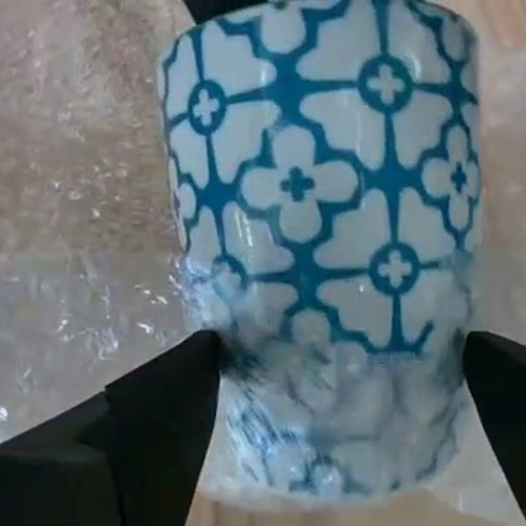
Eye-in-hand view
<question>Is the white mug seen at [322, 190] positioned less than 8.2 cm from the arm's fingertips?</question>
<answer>yes</answer>
